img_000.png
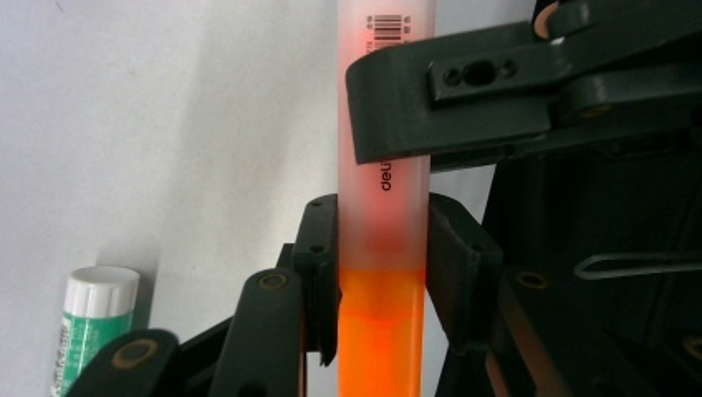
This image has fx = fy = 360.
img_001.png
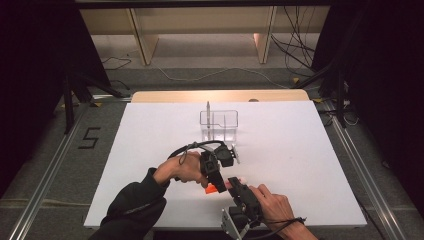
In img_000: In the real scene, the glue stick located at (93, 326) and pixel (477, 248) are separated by 15.1 centimetres, point to point.
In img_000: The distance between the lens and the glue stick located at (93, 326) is 14.1 centimetres.
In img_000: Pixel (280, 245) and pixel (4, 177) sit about 11.9 centimetres from each other.
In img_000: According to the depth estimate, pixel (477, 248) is 7.0 centimetres from the camera.
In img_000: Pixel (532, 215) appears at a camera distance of 20.8 centimetres.
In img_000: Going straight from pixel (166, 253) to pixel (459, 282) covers 14.4 centimetres.
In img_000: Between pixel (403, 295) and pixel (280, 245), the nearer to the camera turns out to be pixel (403, 295).
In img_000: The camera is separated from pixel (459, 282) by 7.2 centimetres.
